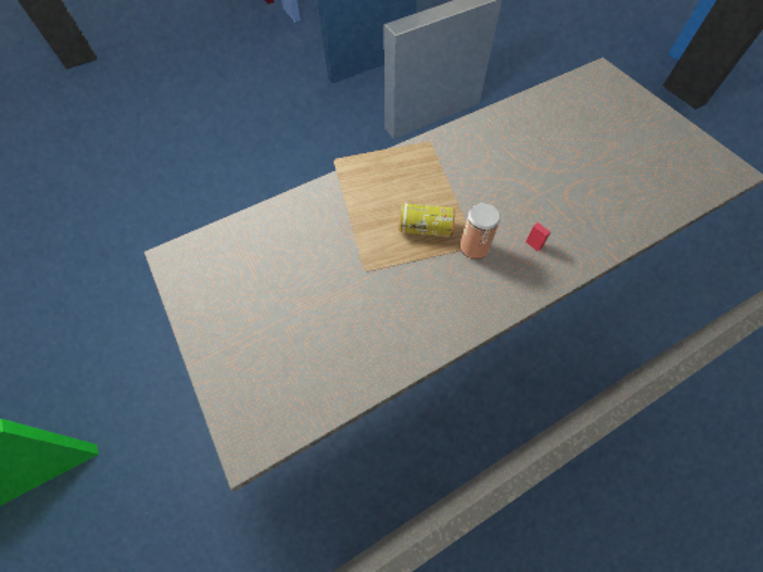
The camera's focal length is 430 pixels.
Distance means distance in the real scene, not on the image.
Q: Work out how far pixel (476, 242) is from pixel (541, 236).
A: Approximately 15.3 cm
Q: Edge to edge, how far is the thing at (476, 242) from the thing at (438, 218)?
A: Approximately 2.2 cm
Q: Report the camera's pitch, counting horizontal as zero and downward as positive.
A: Approximately 61 degrees
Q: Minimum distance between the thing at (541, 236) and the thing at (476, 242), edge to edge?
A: Approximately 8.8 cm
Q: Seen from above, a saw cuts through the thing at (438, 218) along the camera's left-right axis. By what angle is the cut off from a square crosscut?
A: Approximately 82 degrees
